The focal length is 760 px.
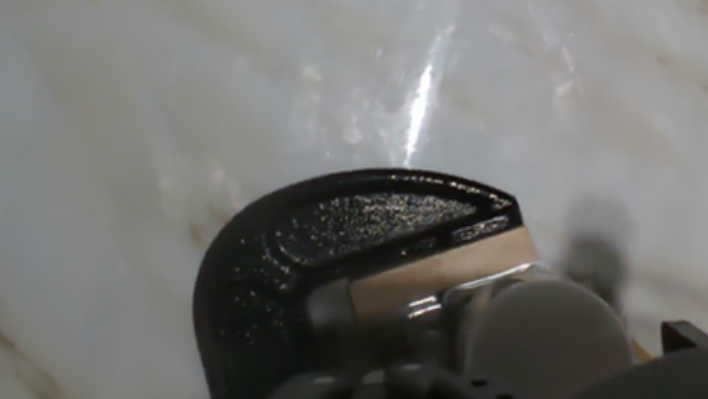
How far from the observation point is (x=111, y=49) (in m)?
0.322

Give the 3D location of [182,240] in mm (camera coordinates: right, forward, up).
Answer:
(-71, 323, -17)

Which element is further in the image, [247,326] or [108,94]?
[108,94]

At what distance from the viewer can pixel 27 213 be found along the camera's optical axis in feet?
1.061

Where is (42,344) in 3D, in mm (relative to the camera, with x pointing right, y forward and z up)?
(-125, 324, -58)

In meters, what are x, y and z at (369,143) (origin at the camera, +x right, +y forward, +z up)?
(0.007, 0.321, 0.024)

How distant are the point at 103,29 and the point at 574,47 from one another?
199mm

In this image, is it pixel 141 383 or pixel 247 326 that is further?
pixel 141 383

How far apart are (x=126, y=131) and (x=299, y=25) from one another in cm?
8.4

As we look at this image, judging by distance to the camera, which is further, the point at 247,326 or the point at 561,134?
the point at 561,134

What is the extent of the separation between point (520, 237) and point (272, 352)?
0.348ft

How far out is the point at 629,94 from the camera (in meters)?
0.319

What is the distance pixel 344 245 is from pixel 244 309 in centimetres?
4.5

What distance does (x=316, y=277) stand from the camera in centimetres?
29.4

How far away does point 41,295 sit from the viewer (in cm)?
32.4

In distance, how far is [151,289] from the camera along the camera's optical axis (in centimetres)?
32.3

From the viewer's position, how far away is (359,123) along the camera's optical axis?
321mm

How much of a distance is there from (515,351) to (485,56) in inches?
6.20

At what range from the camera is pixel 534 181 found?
0.321 metres

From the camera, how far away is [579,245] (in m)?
0.320

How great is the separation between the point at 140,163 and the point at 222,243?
2.03 inches
